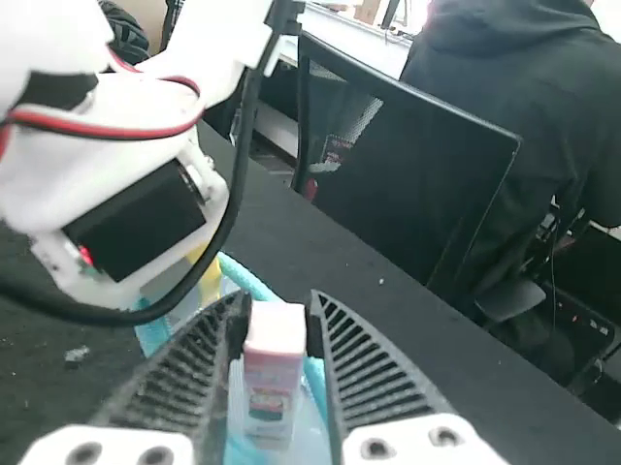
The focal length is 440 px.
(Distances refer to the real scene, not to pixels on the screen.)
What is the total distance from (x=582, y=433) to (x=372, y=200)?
1.507 feet

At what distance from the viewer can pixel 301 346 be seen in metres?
0.121

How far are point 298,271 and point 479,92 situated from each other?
471 millimetres

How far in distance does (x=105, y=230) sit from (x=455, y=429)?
9.3 cm

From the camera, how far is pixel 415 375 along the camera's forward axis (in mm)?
92

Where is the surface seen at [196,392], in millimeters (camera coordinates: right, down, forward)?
(-21, 33, 88)

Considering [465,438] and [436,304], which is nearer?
[465,438]

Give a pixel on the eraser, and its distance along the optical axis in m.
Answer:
[273, 373], 0.125 m

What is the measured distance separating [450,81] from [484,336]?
0.457 m

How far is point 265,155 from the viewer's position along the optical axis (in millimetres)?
2667

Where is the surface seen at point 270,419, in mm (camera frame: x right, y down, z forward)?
(-11, 60, 139)

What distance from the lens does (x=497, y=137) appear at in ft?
1.933

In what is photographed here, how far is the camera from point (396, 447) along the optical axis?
0.072 metres

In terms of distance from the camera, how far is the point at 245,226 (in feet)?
1.465

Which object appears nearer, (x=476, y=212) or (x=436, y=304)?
(x=436, y=304)

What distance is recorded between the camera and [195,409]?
8.4 cm

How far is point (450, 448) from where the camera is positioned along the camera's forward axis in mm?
73

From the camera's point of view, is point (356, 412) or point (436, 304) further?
point (436, 304)
